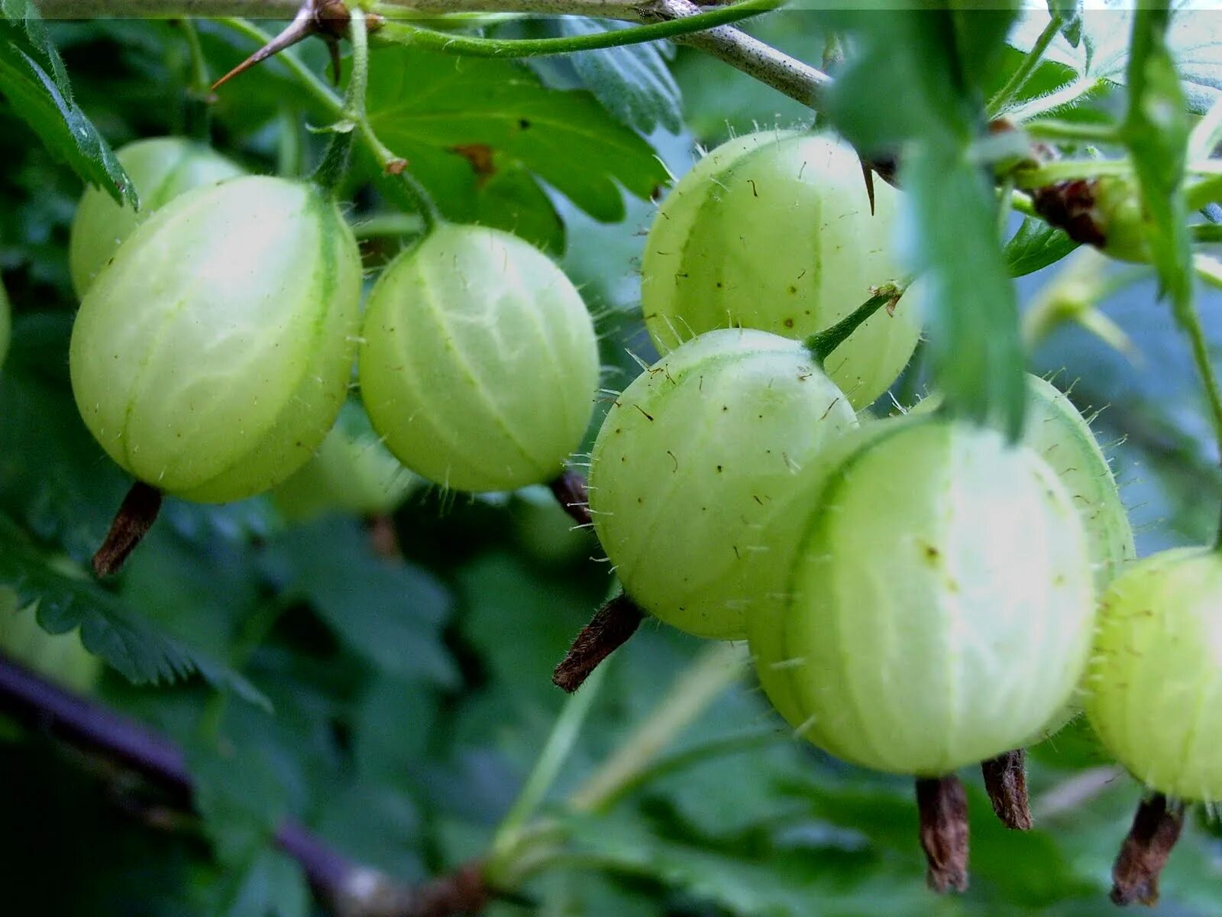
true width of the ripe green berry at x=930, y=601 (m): 0.02
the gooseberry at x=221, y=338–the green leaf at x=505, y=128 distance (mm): 38
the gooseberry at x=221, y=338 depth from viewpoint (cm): 11
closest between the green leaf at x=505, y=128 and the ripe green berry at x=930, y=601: ripe green berry
